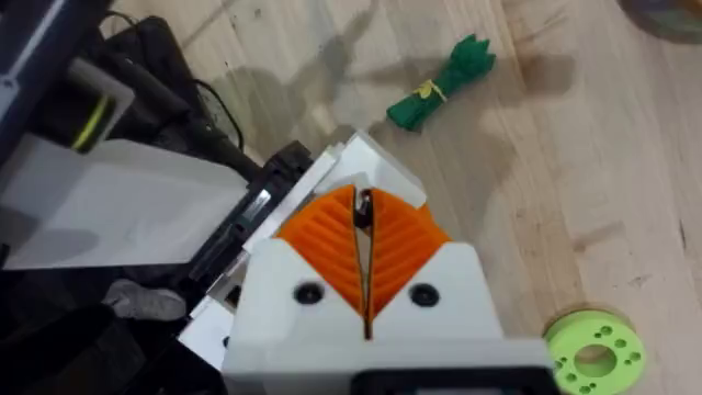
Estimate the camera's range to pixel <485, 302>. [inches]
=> 4.4 inches.
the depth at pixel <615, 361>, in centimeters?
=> 37.7 centimeters.
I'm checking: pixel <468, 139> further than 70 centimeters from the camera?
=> No.
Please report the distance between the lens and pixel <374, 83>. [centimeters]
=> 36.6 centimeters.
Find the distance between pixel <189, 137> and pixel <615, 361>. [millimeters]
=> 417 millimeters.
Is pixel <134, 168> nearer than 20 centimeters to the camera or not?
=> Yes.
